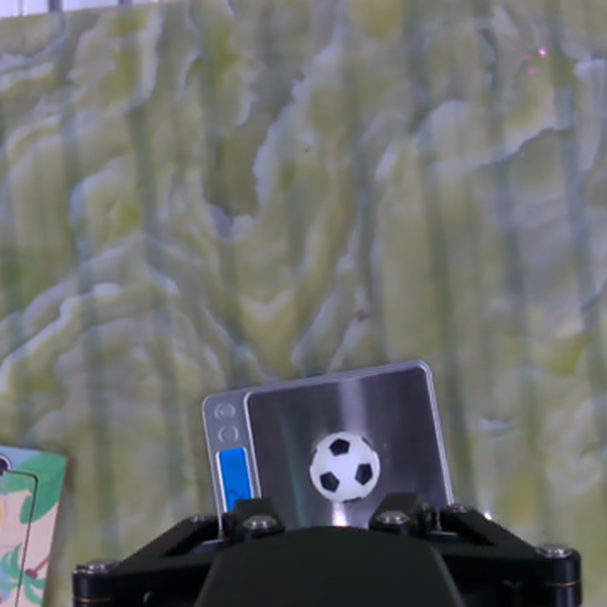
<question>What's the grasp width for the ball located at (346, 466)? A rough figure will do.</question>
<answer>4 centimetres</answer>
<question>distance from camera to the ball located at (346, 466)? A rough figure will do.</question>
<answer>40 centimetres</answer>
